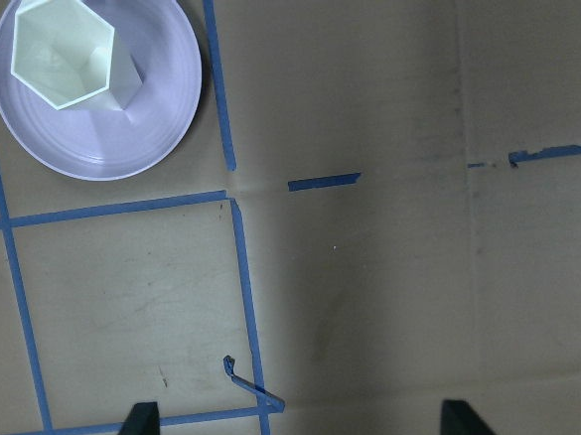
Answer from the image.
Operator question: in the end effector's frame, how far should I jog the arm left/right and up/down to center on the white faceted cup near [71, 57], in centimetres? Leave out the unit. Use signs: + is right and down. -19.9, -20.2
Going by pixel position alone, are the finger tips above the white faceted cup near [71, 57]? no
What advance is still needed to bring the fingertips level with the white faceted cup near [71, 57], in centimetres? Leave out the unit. 29.9
